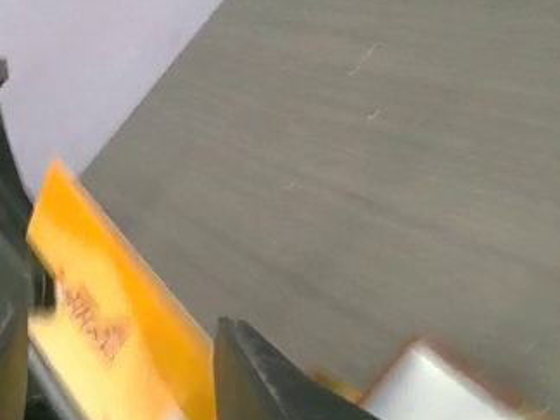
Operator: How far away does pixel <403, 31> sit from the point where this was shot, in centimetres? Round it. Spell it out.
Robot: fifty-five centimetres
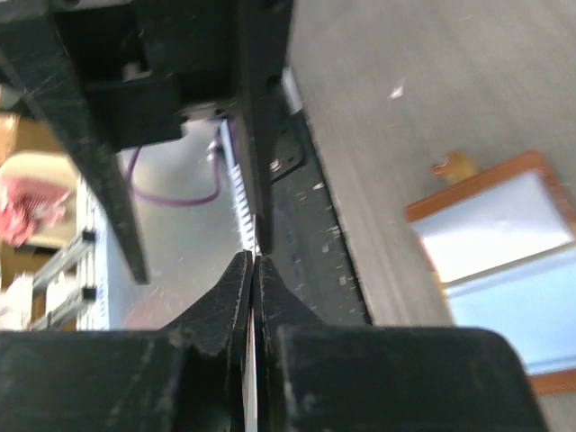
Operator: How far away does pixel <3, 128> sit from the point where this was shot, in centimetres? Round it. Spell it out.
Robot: two hundred fifty-one centimetres
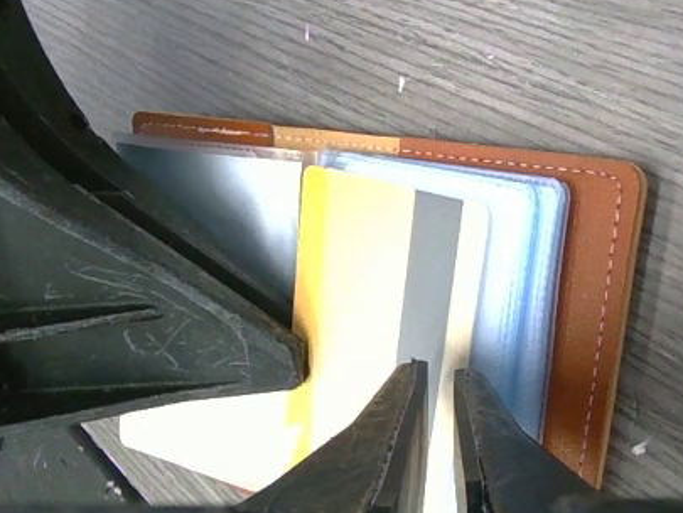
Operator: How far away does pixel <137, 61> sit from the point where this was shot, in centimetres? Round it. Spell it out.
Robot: twenty-five centimetres
